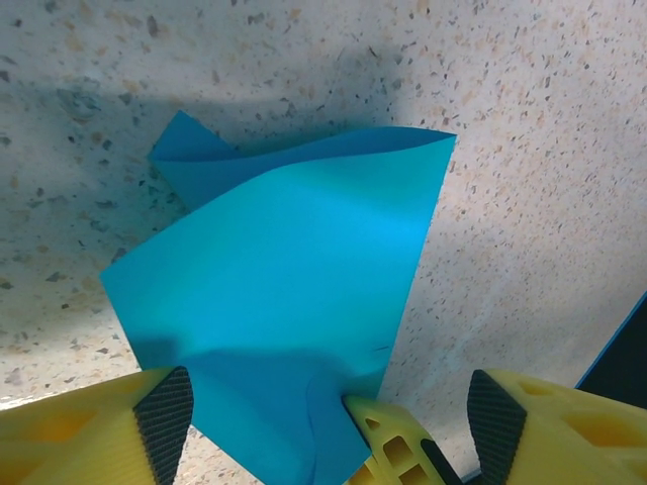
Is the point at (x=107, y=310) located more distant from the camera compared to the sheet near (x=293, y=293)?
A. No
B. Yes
A. No
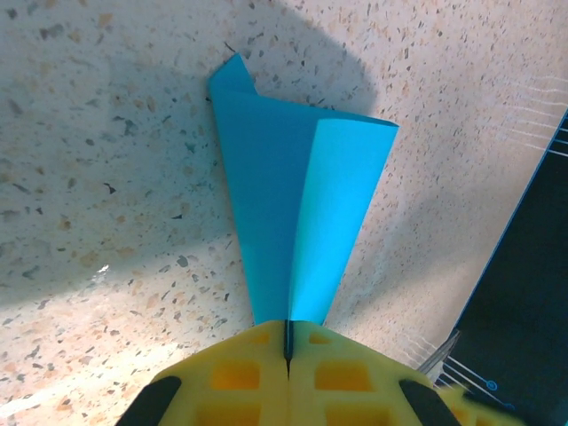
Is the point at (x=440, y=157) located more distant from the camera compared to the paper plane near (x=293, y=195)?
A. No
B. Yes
B. Yes
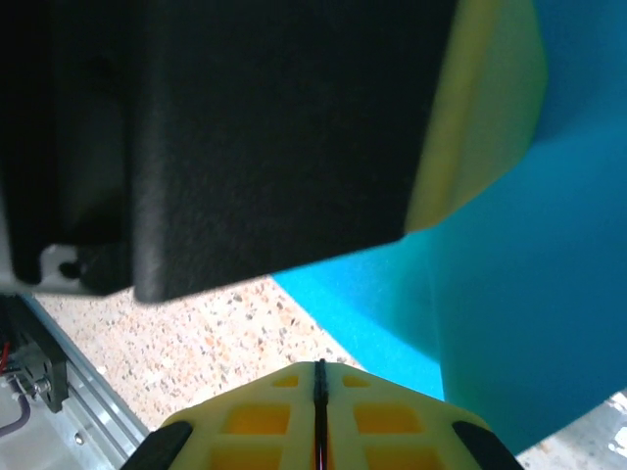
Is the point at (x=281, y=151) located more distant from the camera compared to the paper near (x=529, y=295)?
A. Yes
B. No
B. No
